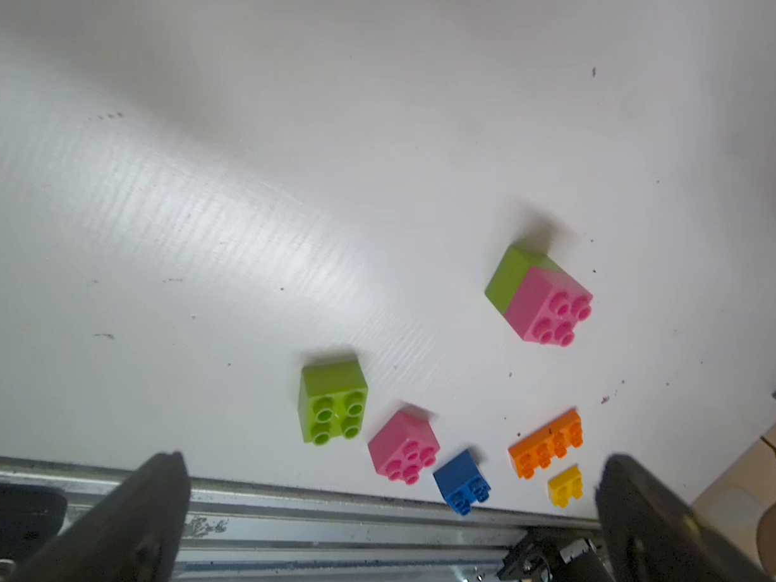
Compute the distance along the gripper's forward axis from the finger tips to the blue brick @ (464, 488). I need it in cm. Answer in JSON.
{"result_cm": 13.2}
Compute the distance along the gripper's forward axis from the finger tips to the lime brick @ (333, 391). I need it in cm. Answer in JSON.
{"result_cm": 9.4}
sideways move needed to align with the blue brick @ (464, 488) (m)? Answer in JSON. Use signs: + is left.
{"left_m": -0.053}
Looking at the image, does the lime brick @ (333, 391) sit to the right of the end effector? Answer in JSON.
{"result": false}
